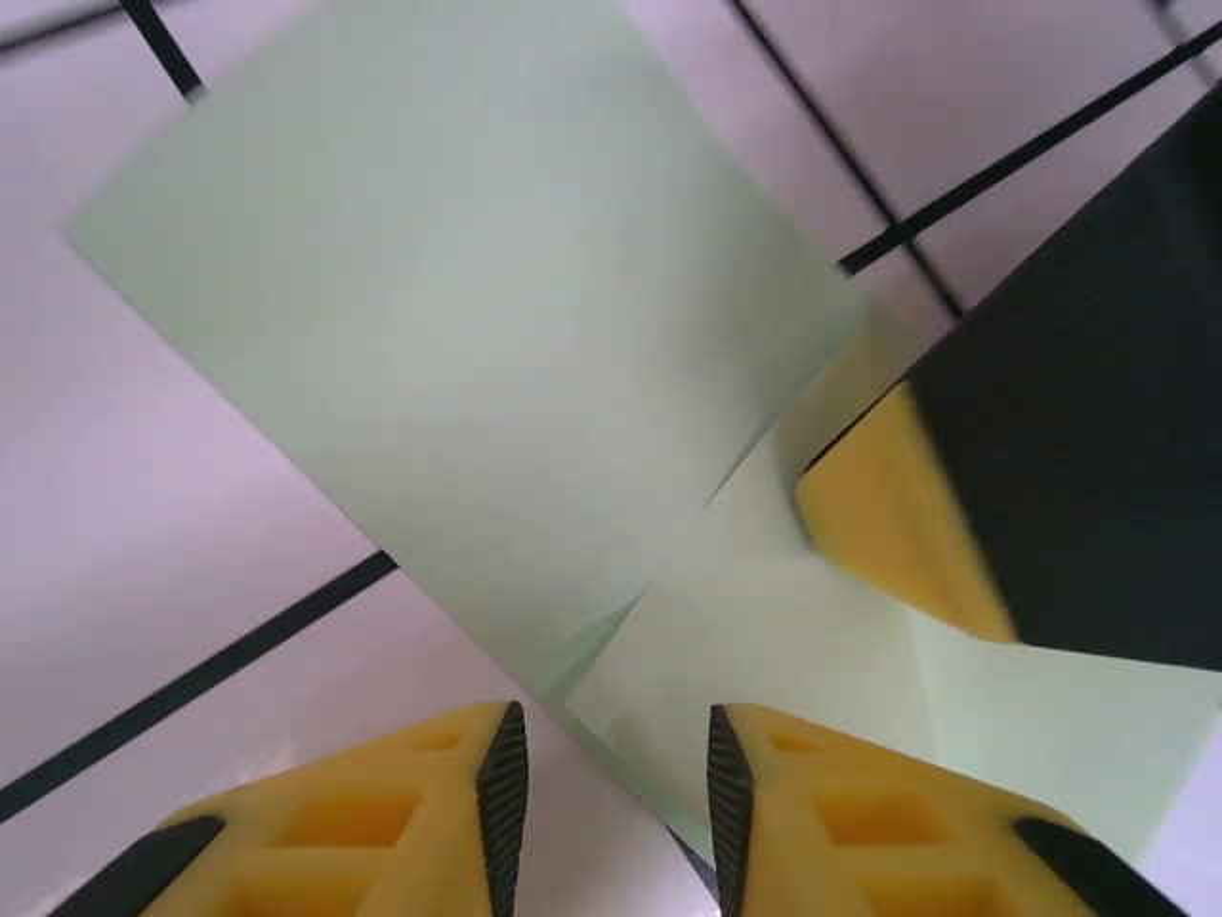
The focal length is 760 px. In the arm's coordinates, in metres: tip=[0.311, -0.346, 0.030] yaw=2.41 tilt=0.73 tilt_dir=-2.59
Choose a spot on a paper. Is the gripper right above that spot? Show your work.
Paper: at (468, 258)
Where the gripper would land: (579, 719)
Offset right in the picture ≈ -0.020 m
Offset up in the picture ≈ 0.075 m
Picture right, in the arm's axes = (cos(yaw), sin(yaw)) = (cos(2.41), sin(2.41)) = (-0.744, 0.668)
Picture up, in the arm's axes = (-sin(yaw), cos(yaw)) = (-0.668, -0.744)
Move = offset right * picture right + offset up * picture up = -0.020 * (-0.744, 0.668) + 0.075 * (-0.668, -0.744) = (-0.035, -0.069) m
New position = tip + move = (0.311, -0.346) + (-0.035, -0.069) = (0.276, -0.415) m
Distance to move = sqrt((-0.035)^2 + (-0.069)^2) = 0.077 m
Lined up (within 0.02 m)? 0.077 >= 0.02, so no
